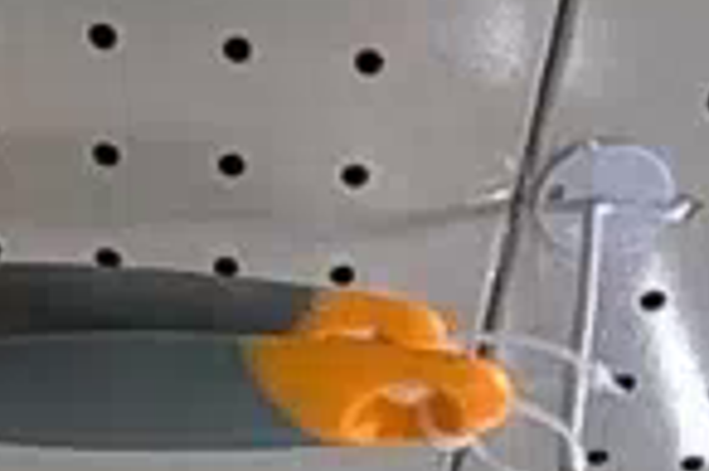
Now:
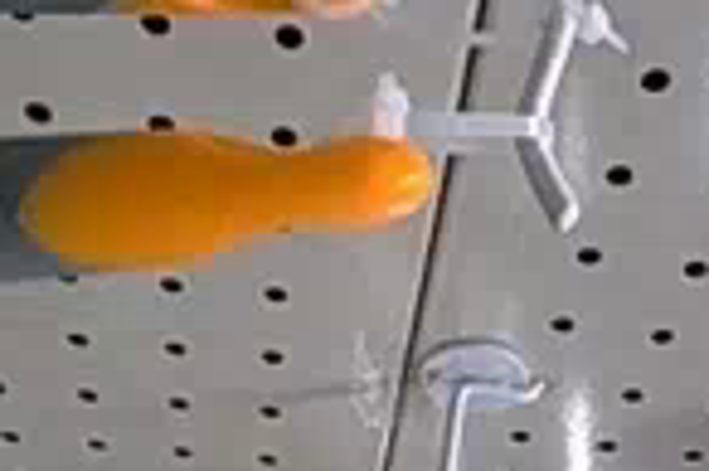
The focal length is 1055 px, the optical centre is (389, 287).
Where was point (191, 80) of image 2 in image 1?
hidden
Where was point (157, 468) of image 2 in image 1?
out of view
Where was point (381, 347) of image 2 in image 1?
out of view
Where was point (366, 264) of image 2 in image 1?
out of view
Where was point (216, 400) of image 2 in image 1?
out of view
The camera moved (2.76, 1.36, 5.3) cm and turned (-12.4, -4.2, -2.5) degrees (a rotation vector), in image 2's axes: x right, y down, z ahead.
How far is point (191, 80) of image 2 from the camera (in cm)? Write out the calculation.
In image 1: hidden, so can't triangulate
Depth by eye ≈ 24.2 cm
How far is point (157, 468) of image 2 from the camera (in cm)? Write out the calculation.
In image 1: out of view, so can't triangulate
Depth by eye ≈ 36.3 cm
